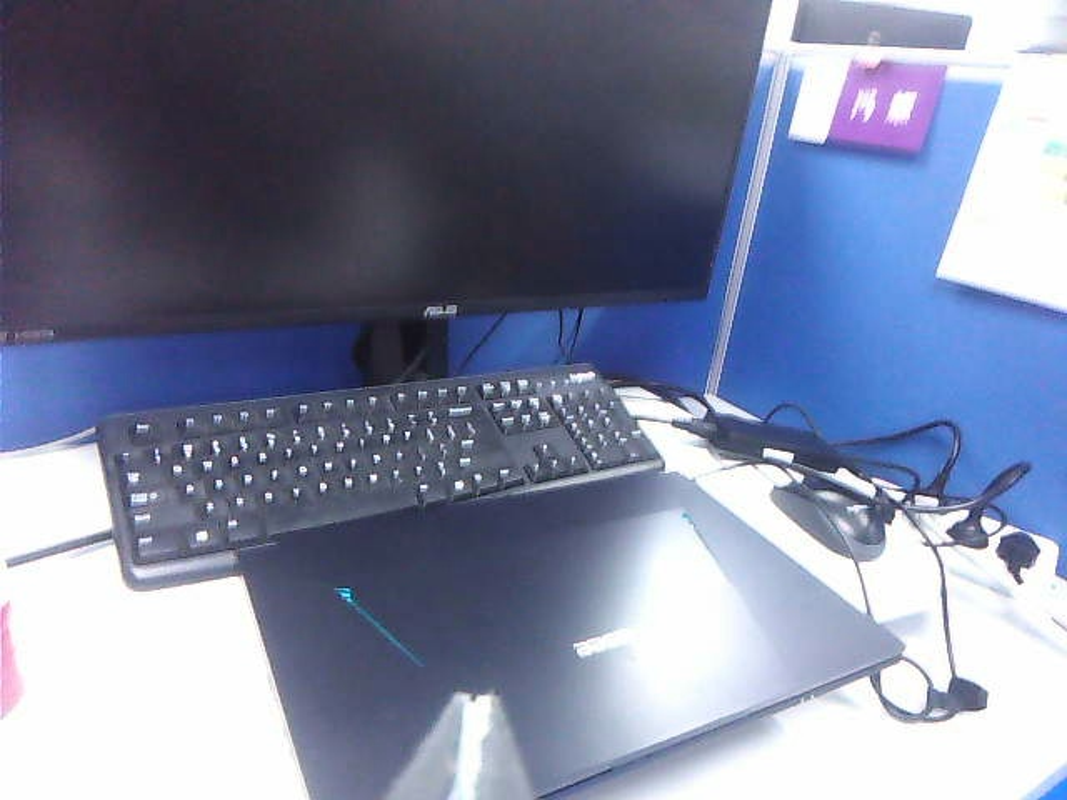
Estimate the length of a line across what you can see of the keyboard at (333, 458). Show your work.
Actual size: about 43.9 cm
Edges: (110, 506), (617, 397)
Size in the image = sqrt((617 - 110)^2 + (506 - 397)^2) = 519 px
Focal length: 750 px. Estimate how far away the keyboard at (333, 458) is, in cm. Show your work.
Distance from the camera = focal length * actual size / size in the image = 750 * 43.9 / 519 = 63.4 cm
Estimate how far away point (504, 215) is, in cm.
62.3
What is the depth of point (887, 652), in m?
0.47
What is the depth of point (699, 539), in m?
0.56
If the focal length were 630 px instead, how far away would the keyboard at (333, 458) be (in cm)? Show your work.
Distance from the camera = focal length * actual size / size in the image = 630 * 43.9 / 519 = 53.3 cm
